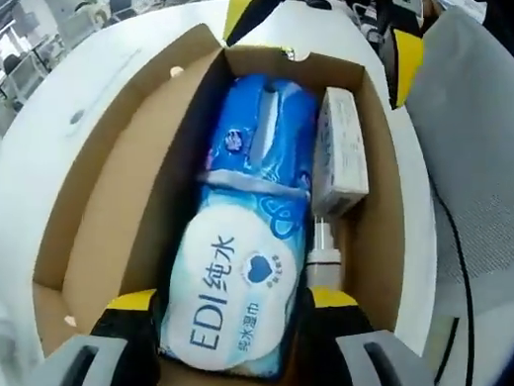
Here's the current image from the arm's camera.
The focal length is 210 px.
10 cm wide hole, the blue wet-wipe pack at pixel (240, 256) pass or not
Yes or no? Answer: Yes
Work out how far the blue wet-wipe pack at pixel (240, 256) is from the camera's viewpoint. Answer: 12.2 cm
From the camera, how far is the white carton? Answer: 13.3 cm
